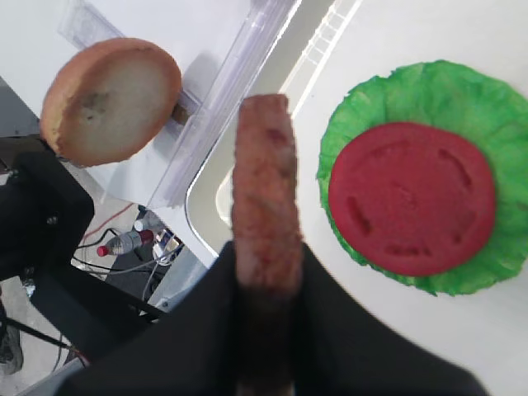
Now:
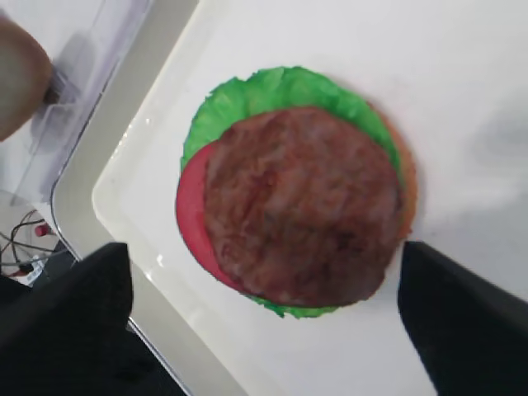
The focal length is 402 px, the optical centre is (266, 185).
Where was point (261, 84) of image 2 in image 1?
[400, 79]
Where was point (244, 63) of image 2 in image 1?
[370, 65]
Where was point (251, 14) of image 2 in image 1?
[377, 20]
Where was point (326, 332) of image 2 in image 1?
on the gripper
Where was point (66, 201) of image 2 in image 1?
[197, 202]
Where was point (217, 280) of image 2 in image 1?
on the gripper
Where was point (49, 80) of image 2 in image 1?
[178, 96]
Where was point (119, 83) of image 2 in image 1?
[252, 92]
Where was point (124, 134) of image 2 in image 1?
hidden
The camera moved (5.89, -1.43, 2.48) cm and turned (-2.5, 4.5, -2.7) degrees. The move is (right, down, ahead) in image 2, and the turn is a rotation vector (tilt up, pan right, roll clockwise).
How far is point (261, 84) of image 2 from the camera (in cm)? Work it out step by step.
Match in image 1: (400, 79)
Lens distortion: small
Corrected for the turn = (400, 79) rotated by (2.5, -4.5, 2.7) degrees = (372, 68)
Disparity in x = 372 - 261 = 111 px
Pixels from centre = 372 - 266 = 106 px
Depth = (focal length · move right - pixels from centre · move ahead) / disparity = (402 · 5.89 - 106 · 2.48) / 111 = (2367.78 - 262.88) / 111 = 2104.9 / 111 = 19.0 cm
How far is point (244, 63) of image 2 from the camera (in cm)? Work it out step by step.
Match in image 1: (370, 65)
Lens distortion: small
Corrected for the turn = (370, 65) rotated by (2.5, -4.5, 2.7) degrees = (344, 52)
Disparity in x = 344 - 244 = 100 px
Pixels from centre = 344 - 266 = 78 px
Depth = (focal length · move right - pixels from centre · move ahead) / disparity = (402 · 5.89 - 78 · 2.48) / 100 = (2367.78 - 193.44) / 100 = 2174.34 / 100 = 21.7 cm
